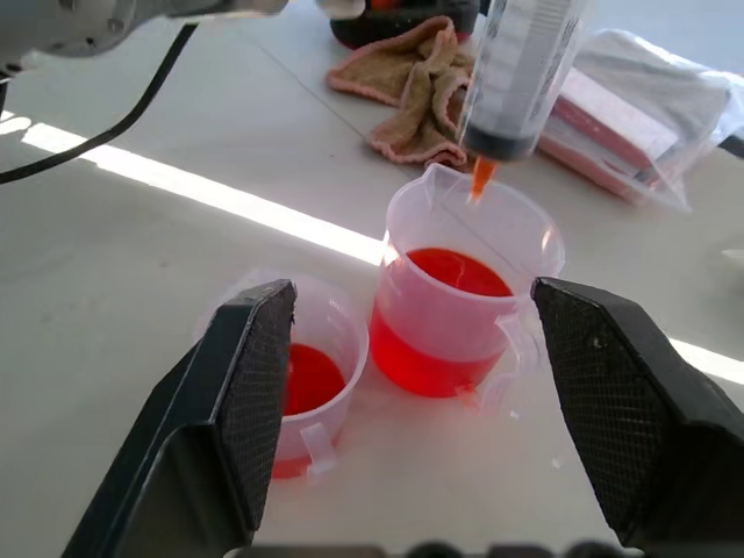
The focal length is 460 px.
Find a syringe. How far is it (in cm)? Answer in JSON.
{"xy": [530, 35], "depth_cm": 16.8}
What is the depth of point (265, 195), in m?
0.38
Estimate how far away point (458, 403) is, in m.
0.28
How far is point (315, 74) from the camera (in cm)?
53.4
